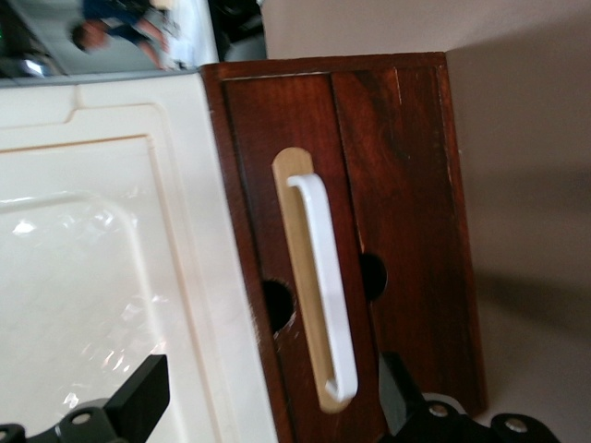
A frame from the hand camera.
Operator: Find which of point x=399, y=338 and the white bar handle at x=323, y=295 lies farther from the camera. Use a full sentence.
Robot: Of point x=399, y=338 and the white bar handle at x=323, y=295, the camera is farther from point x=399, y=338.
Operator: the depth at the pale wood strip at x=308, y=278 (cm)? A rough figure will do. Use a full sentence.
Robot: In camera coordinates, the pale wood strip at x=308, y=278 has a depth of 26 cm.
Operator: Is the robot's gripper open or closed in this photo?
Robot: The gripper is open, with its two black fingers spread wide apart.
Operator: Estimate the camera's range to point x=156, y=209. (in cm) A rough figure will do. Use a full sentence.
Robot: The camera's distance to point x=156, y=209 comes out to 23 cm.
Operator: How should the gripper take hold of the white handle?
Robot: Grip the bar's middle, then pull gently.
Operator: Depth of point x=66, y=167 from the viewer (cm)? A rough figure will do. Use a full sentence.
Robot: Point x=66, y=167 lies at roughly 21 cm from the camera.
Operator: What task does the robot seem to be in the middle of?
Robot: Probably reaching to open a drawer.
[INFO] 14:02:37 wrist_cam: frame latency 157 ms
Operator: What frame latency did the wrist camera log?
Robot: The logged frame latency was 157 ms.
